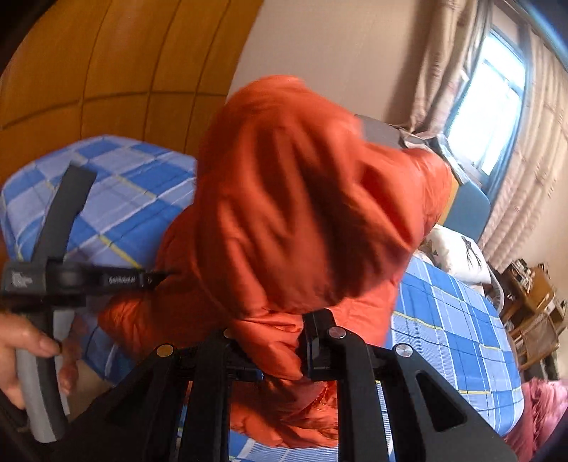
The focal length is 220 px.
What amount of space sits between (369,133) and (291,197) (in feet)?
3.820

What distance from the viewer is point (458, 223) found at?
3.527 feet

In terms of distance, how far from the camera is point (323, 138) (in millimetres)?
72

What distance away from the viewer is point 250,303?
3.24 inches

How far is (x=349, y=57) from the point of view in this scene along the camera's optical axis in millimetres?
970

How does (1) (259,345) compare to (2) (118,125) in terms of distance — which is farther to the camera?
(2) (118,125)

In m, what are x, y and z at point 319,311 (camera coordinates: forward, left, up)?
(0.095, -0.016, -0.032)

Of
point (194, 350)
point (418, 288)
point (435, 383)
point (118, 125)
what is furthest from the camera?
point (118, 125)

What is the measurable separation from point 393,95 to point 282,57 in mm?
758

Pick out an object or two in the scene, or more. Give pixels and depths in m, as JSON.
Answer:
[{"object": "bed sheet", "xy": [454, 334], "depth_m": 0.369}, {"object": "white pillow", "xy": [458, 256], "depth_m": 0.778}, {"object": "jacket", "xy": [291, 213], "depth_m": 0.080}]

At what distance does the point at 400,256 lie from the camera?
0.080m

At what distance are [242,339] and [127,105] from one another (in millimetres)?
1132

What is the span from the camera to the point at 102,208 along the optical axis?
0.308 meters

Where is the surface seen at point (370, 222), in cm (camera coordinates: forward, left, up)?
(7.5, -3.1, 0.6)

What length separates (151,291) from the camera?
0.490 feet

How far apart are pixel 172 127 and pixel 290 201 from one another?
4.328ft

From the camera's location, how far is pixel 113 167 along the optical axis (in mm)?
429

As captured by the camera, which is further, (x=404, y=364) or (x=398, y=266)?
(x=398, y=266)
